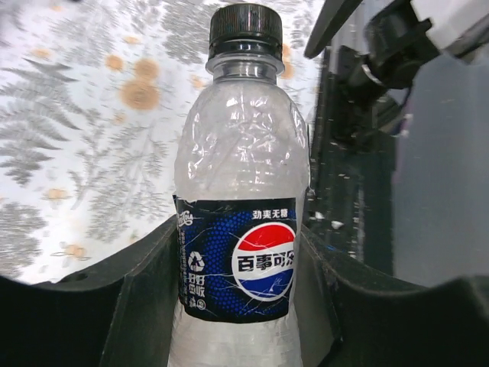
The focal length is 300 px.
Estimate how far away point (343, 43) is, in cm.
53.1
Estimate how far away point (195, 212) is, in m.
0.101
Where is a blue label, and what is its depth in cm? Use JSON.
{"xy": [237, 242], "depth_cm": 9.6}
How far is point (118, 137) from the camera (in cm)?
34.0
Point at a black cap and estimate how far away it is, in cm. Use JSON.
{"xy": [243, 27], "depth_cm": 10.8}
